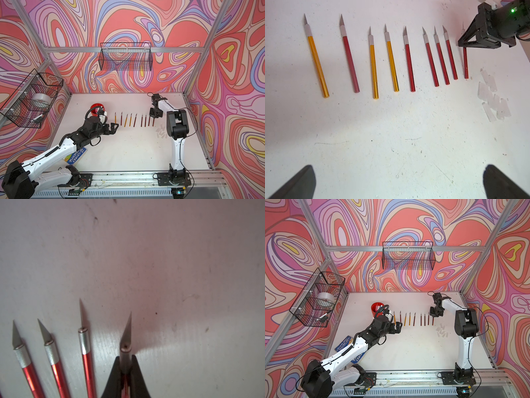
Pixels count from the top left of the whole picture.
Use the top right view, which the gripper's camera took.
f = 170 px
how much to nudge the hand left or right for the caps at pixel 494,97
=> About 23.6 centimetres right.
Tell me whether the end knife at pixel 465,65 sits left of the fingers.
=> nope
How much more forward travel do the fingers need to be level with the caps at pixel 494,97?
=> It's 29.6 centimetres.
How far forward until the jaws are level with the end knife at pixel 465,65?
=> About 32.1 centimetres along the axis.
